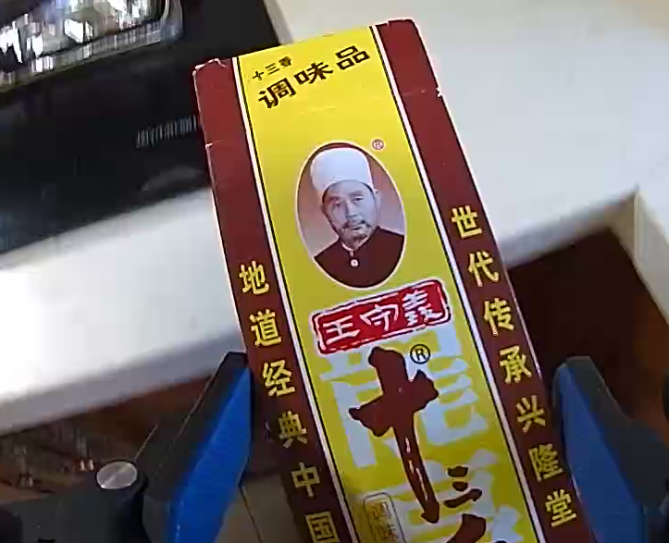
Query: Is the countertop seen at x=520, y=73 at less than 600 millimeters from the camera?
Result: Yes.
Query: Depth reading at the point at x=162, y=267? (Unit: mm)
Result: The camera sees the point at x=162, y=267 at a depth of 278 millimeters.
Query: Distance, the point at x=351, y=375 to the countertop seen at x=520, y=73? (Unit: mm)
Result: The point at x=351, y=375 and the countertop seen at x=520, y=73 sit about 294 millimeters from each other.
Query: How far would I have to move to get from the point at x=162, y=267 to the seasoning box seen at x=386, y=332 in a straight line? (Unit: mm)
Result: distance from the point at x=162, y=267 to the seasoning box seen at x=386, y=332 is roughly 189 millimeters
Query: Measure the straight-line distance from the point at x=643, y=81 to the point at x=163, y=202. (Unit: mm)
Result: A string stretched from the point at x=643, y=81 to the point at x=163, y=202 would measure 326 millimeters.
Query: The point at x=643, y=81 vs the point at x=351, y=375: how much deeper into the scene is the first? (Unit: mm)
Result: Seen from the camera, the point at x=643, y=81 lies further off than the point at x=351, y=375 by about 227 millimeters.
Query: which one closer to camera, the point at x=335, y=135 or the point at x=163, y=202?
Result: Comparing the point at x=335, y=135 with the point at x=163, y=202, the nearer to the camera is the point at x=335, y=135.
